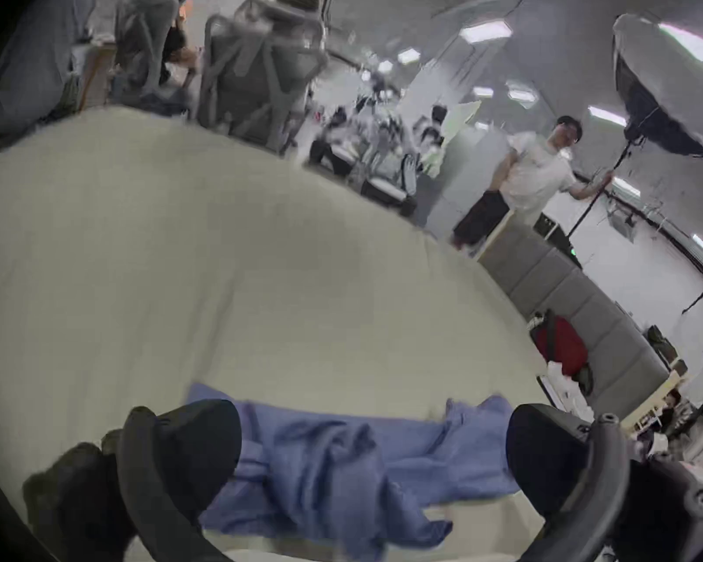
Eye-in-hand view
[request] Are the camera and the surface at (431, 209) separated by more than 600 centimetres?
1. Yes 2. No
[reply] 2
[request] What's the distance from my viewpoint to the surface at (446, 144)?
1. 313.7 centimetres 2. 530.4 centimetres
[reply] 1
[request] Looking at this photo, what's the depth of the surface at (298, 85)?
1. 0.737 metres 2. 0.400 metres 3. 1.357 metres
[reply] 1
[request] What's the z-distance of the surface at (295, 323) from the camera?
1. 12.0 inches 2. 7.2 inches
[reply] 1
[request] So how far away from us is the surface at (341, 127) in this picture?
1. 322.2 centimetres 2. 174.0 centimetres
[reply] 1
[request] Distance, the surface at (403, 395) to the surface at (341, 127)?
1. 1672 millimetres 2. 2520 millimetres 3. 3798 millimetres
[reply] 3
